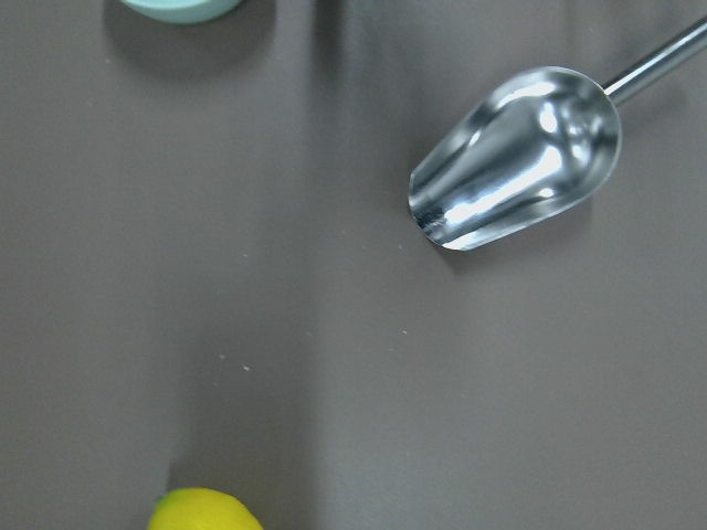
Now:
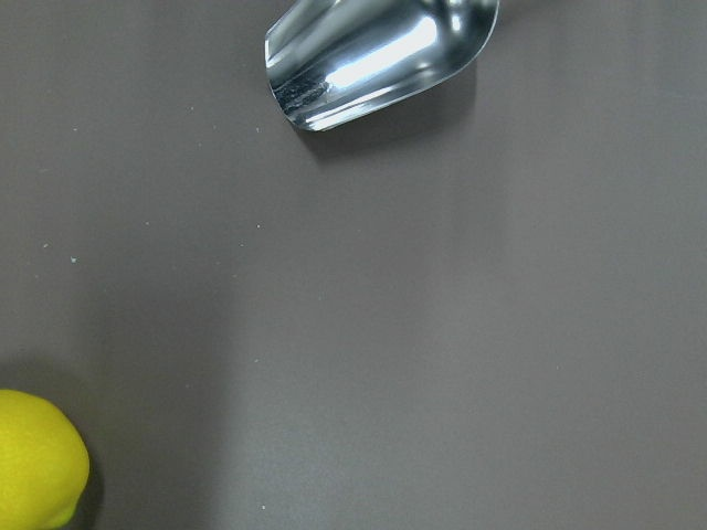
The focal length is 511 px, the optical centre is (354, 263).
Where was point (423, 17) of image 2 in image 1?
[548, 149]
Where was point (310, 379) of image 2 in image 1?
[458, 470]
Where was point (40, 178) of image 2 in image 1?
[218, 297]
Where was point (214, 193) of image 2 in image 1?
[366, 305]
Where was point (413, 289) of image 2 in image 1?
[547, 385]
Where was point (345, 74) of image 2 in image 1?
[480, 200]
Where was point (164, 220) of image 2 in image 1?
[323, 330]
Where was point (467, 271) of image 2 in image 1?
[595, 366]
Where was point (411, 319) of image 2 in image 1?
[546, 413]
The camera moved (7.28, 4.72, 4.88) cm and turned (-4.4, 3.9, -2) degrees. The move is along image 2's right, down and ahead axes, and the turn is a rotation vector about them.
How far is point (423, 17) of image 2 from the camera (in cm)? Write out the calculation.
In image 1: (548, 149)
Lens distortion: small
Corrected for the turn = (548, 149) rotated by (4.4, -3.9, 2) degrees = (517, 117)
Disparity in y = 117 - 17 = 100 px
Pixels from centre = 117 - 263 = -146 px
Depth = (focal length · move down - pixels from centre · move ahead) / disparity = (511 · 4.72 - (-146) · 4.88) / 100 = (2411.92 - (-712.48)) / 100 = 3124.4 / 100 = 31.2 cm
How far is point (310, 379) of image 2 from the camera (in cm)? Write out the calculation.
In image 1: (458, 470)
Lens distortion: small
Corrected for the turn = (458, 470) rotated by (4.4, -3.9, 2) degrees = (414, 426)
Disparity in x = 414 - 310 = 104 px
Pixels from centre = 414 - 354 = 60 px
Depth = (focal length · move right - pixels from centre · move ahead) / disparity = (511 · 7.28 - 60 · 4.88) / 104 = (3720.08 - 292.8) / 104 = 3427.28 / 104 = 33.0 cm
